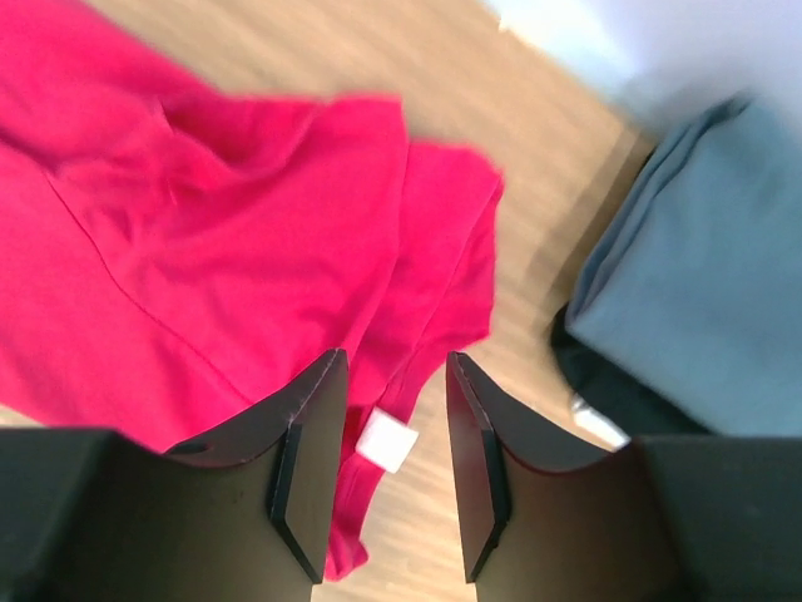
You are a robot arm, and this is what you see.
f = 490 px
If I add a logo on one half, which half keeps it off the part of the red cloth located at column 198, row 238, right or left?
right
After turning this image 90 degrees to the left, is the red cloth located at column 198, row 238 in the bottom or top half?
bottom
